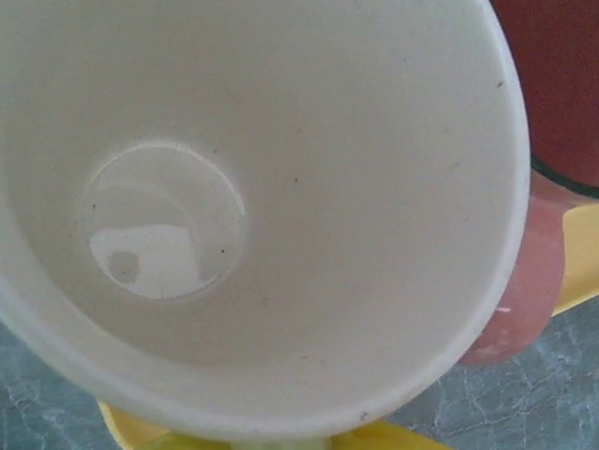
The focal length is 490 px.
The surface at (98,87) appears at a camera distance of 11 cm.
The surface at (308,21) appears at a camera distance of 9 cm.
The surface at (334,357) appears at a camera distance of 7 cm.
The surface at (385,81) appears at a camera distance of 9 cm.
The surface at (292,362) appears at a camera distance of 7 cm.
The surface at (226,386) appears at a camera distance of 6 cm.
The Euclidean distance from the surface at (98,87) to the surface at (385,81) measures 6 cm.
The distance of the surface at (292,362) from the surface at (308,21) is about 6 cm.
